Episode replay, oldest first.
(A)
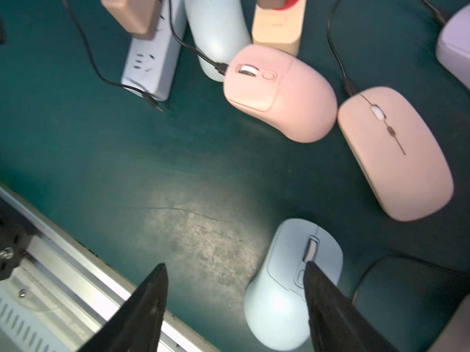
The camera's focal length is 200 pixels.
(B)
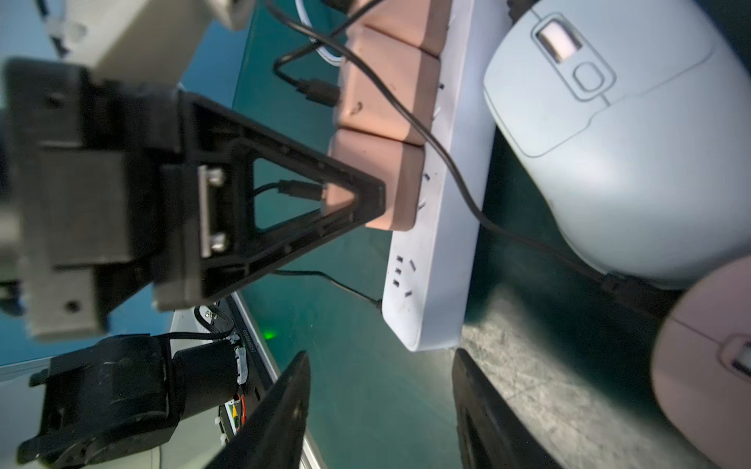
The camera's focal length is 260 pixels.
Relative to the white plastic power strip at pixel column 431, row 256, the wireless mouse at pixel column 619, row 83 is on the right in the image.
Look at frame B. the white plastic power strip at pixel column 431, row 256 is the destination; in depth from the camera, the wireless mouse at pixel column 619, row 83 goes farther
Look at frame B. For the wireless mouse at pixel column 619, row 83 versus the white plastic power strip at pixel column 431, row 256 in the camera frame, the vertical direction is up.
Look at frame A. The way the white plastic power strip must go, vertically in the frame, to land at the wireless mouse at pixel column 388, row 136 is down.
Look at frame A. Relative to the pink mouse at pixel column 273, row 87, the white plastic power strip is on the left in the image.
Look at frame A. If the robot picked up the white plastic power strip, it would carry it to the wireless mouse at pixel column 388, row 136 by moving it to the right in the frame.
